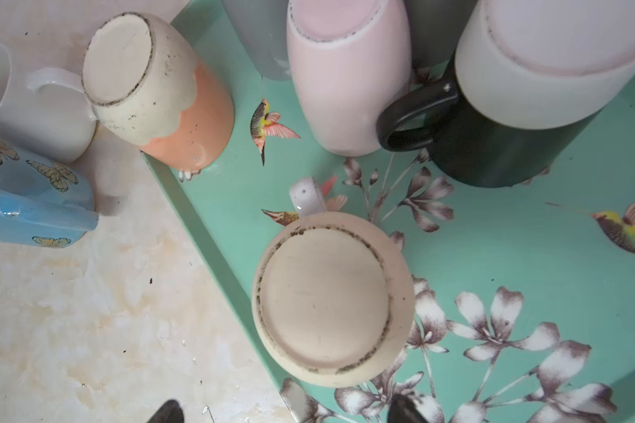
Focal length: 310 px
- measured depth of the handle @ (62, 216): 10.3 inches
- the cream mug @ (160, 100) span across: 3.3 inches
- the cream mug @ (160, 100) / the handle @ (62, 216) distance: 5.3 inches
